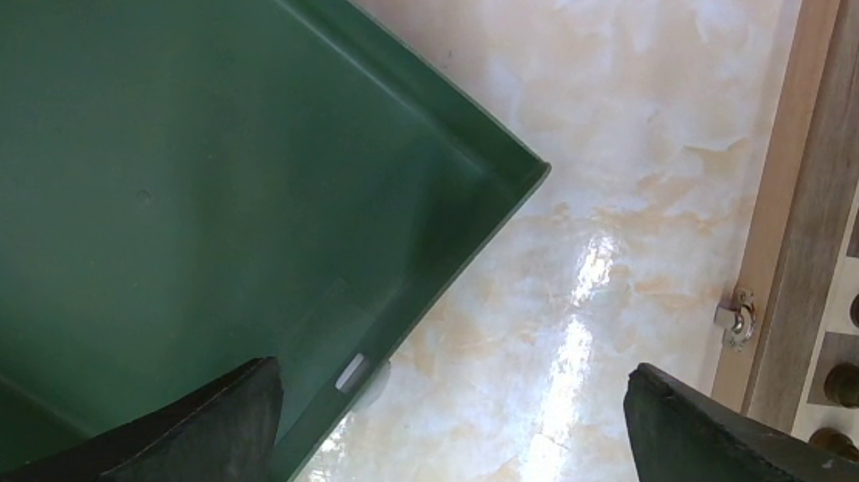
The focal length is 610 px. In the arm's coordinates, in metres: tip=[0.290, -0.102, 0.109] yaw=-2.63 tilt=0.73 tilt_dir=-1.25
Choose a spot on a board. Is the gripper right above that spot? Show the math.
Board: pixel (831, 177)
Where the gripper would land: (412, 313)
Offset right in the image ≈ 0.159 m
Offset up in the image ≈ 0.052 m
Image right, in the arm's axes = (cos(yaw), sin(yaw)) = (cos(-2.63), sin(-2.63)) = (-0.872, -0.490)
Image up, in the arm's axes = (-sin(yaw), cos(yaw)) = (0.490, -0.872)
Move = offset right × image right + offset up × image up = 0.159 × (-0.872, -0.490) + 0.052 × (0.490, -0.872) = (-0.113, -0.123) m
New position = tip + move = (0.290, -0.102) + (-0.113, -0.123) = (0.177, -0.225) m
Length of the move = √((-0.113)² + (-0.123)²) = 0.167 m
Lined up (within 0.02 m)? 0.167 ≥ 0.02, so no
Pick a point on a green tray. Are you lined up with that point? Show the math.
Green tray: pixel (205, 172)
Where the gripper would land: (412, 313)
Offset right in the image ≈ -0.075 m
Offset up in the image ≈ 0.056 m
Image right, in the arm's axes = (cos(yaw), sin(yaw)) = (cos(-2.63), sin(-2.63)) = (-0.872, -0.490)
Image up, in the arm's axes = (-sin(yaw), cos(yaw)) = (0.490, -0.872)
Move = offset right × image right + offset up × image up = -0.075 × (-0.872, -0.490) + 0.056 × (0.490, -0.872) = (0.093, -0.012) m
New position = tip + move = (0.290, -0.102) + (0.093, -0.012) = (0.383, -0.114) m
Length of the move = √(0.093² + (-0.012)²) = 0.094 m
Lined up (within 0.02 m)? 0.094 ≥ 0.02, so no
